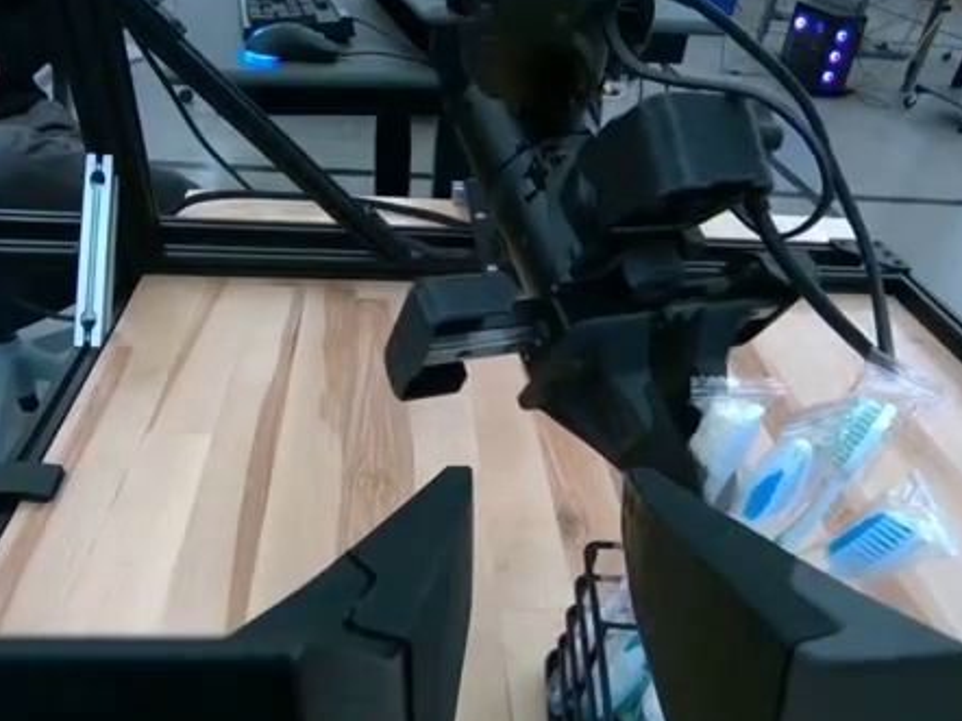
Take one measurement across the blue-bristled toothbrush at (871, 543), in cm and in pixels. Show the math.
Real size ≈ 1.8 cm
Edges: (859, 519), (885, 571)
Size in pixels = √((885 − 859)² + (571 − 519)²) = 58 px
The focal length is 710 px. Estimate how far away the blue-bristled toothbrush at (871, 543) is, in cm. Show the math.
Distance from the camera = focal length × real size / size in pixels = 710 × 1.8 / 58 = 22.0 cm
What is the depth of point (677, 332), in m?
0.267
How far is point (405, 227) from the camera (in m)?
0.688
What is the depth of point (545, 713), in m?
0.342
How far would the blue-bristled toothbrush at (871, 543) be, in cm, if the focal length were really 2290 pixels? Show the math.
Distance from the camera = focal length × real size / size in pixels = 2290 × 1.8 / 58 = 71.1 cm
